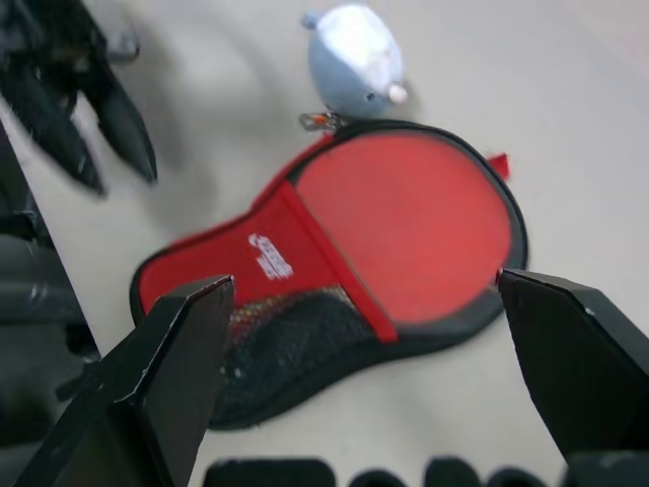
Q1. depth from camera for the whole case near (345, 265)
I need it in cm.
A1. About 27.4 centimetres.

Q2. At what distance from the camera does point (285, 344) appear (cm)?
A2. About 24.7 centimetres.

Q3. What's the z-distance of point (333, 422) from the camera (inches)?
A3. About 9.5 inches.

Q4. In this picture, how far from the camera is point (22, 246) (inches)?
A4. About 18.5 inches.

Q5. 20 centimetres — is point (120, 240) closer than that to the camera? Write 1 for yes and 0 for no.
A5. 0

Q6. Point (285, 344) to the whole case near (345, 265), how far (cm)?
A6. About 6.7 centimetres.

